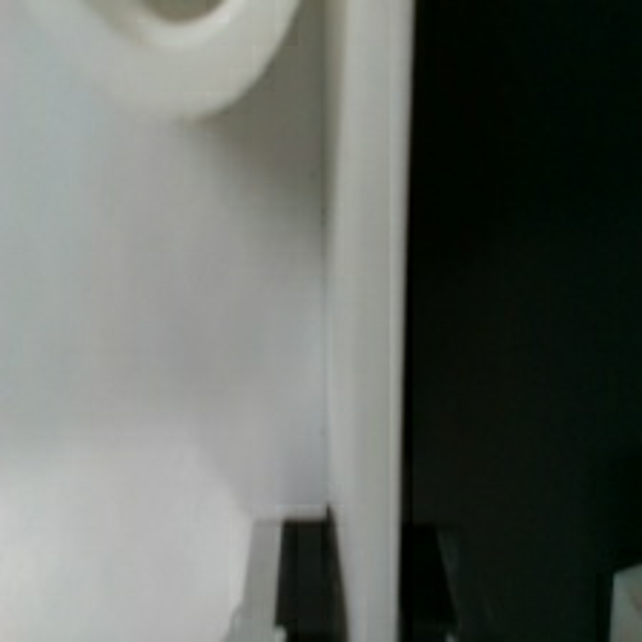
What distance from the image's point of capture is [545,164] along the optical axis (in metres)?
0.09

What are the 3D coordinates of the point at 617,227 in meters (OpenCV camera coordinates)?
(0.062, -0.011, 0.096)

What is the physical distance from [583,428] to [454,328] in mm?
36

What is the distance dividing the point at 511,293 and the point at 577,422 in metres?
0.03

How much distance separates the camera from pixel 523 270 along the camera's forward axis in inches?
3.74

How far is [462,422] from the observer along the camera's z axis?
9.9cm

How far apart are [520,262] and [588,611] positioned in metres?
0.06

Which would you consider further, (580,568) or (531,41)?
(580,568)

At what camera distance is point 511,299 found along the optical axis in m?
0.10

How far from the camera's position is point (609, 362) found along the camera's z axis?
0.336 ft

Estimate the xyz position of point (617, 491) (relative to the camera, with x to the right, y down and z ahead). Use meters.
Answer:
(0.070, 0.024, 0.109)

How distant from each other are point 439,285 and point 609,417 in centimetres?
4.7

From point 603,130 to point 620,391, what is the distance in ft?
0.12

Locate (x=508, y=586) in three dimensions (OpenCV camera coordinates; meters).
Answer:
(0.044, 0.037, 0.109)

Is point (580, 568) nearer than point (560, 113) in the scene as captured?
No

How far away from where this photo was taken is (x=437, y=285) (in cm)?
9.3

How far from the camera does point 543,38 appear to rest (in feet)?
0.29

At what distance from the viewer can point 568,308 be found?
0.10m

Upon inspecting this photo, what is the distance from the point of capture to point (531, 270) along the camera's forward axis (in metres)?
0.10
